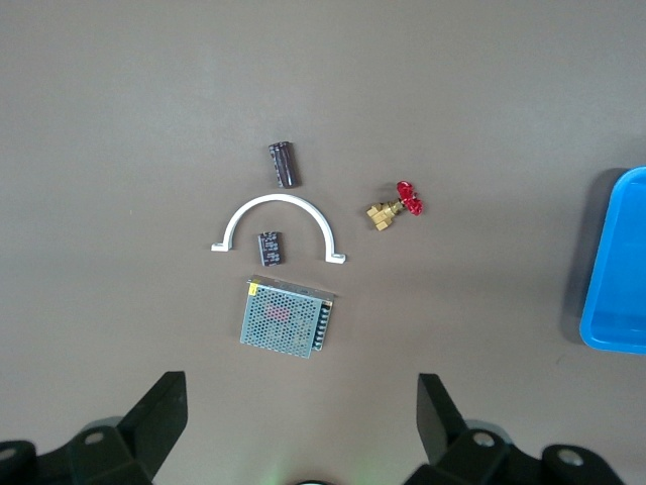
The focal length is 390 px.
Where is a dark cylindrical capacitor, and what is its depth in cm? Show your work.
Position in the image: (281, 151)
Edges: (278, 142), (290, 187)
Apparent size = √((290 - 278)² + (187 - 142)²) = 47 px
True size ≈ 6.4 cm
Distance = focal length × true size / apparent size = 390 × 6.4 / 47 = 53.1 cm
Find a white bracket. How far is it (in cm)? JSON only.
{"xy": [223, 247], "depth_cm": 57.9}
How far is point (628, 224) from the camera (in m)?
0.551
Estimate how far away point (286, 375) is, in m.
0.644
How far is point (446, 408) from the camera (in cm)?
12.2
